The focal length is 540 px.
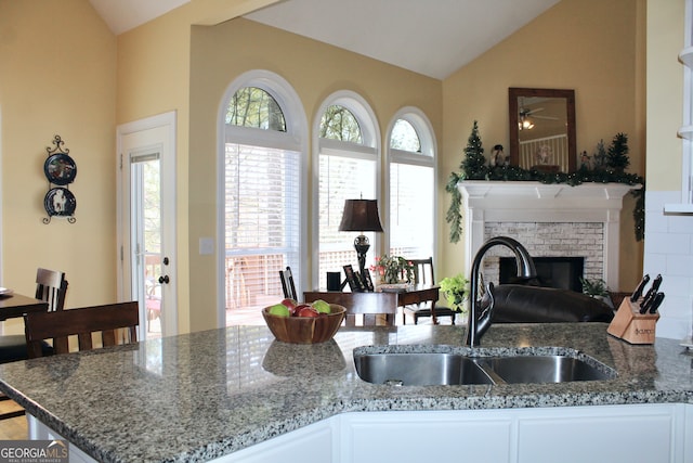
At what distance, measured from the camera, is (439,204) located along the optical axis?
6.57 m

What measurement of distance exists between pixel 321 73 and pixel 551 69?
303cm

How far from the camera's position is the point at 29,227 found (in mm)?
4203

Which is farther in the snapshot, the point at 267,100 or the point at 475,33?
the point at 475,33

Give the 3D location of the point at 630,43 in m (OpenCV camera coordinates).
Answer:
(3.30, -2.18, 6.27)

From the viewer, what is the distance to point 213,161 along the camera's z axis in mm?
4102

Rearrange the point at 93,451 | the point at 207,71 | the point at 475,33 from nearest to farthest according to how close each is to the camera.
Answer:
the point at 93,451, the point at 207,71, the point at 475,33

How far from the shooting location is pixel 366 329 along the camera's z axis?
2197 mm

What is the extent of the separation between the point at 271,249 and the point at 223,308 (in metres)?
0.68

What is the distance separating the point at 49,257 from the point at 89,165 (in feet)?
2.75

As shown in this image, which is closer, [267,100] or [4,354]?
[4,354]

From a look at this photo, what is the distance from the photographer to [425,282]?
20.3 feet

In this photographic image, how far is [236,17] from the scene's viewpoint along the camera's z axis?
13.6 ft

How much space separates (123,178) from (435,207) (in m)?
3.52

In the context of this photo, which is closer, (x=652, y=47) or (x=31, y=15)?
(x=652, y=47)

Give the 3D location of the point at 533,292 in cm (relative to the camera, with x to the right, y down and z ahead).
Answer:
(122, 40, 352)

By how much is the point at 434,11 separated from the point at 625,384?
14.8 ft

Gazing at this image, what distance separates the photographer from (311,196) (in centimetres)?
490

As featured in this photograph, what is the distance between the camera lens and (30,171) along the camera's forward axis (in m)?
4.20

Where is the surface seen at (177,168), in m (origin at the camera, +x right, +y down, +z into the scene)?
(-1.27, -0.47, 4.04)

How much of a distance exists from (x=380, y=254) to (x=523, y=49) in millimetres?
3011

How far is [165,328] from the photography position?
4.17m

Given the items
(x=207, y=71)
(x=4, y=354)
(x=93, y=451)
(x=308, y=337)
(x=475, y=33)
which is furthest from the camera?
(x=475, y=33)
